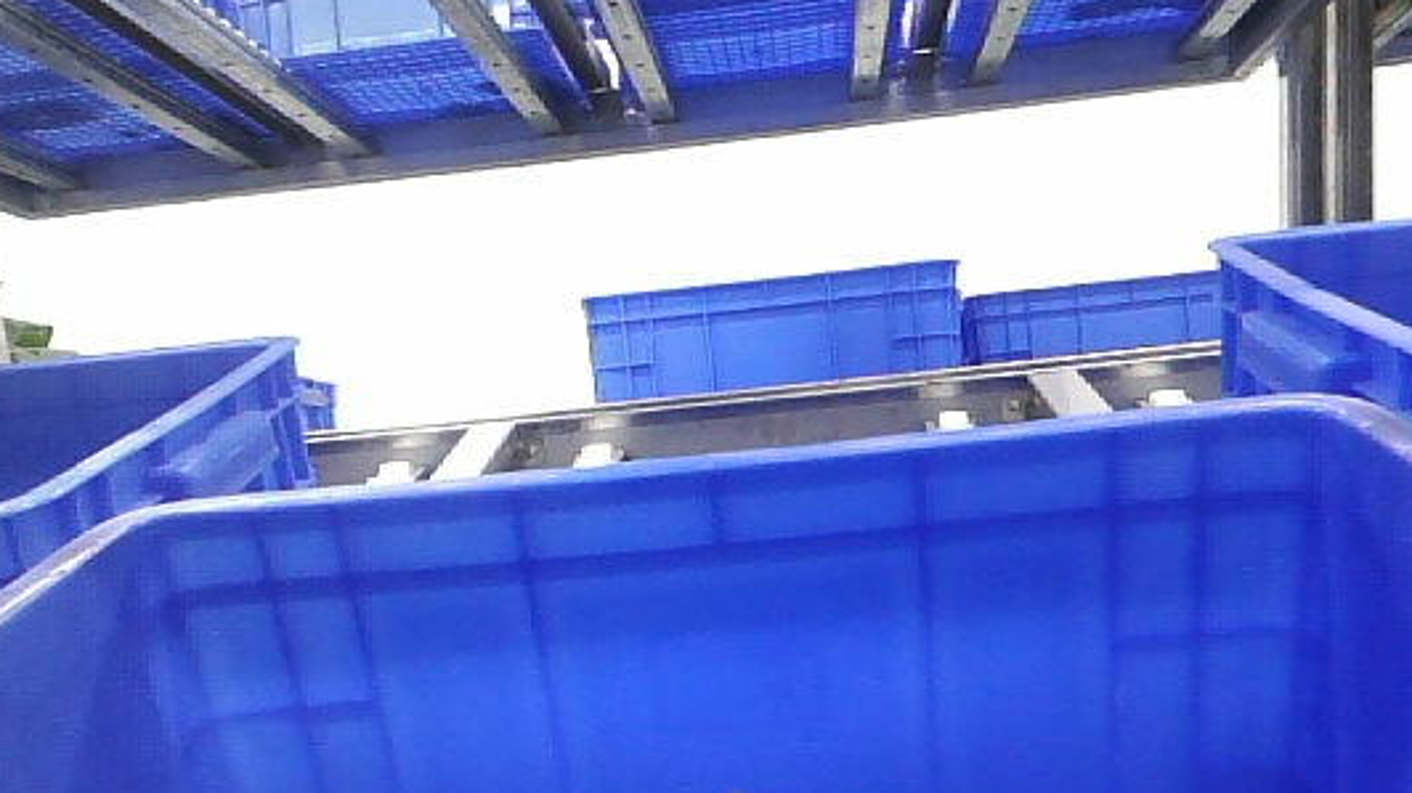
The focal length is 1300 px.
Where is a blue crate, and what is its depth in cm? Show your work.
Position in the image: (874, 322)
Edges: (592, 352), (956, 312)
Span in pixels = sqrt((956 - 592)**2 + (352 - 312)**2) = 366 px
Real span ~ 41.3 cm
Depth = focal length * real span / span in pixels = 1300 * 41.3 / 366 = 146.7 cm
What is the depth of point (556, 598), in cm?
46.3
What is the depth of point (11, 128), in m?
1.932
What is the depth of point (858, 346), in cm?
147.4
